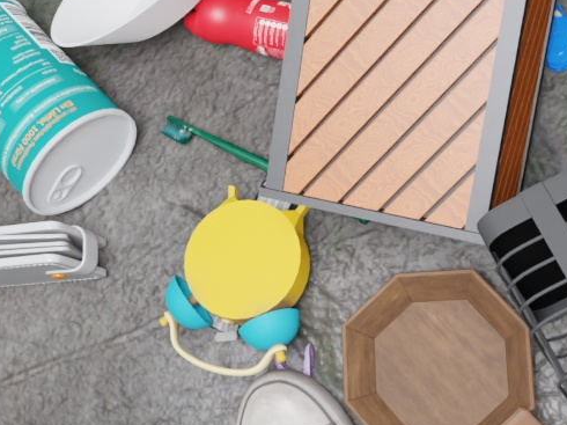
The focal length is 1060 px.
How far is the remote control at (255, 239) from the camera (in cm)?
77.0
